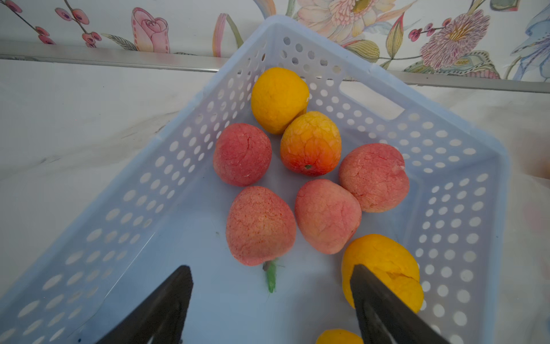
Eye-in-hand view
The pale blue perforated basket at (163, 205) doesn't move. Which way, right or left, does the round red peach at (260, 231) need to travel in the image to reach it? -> left
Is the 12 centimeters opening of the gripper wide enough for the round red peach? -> yes
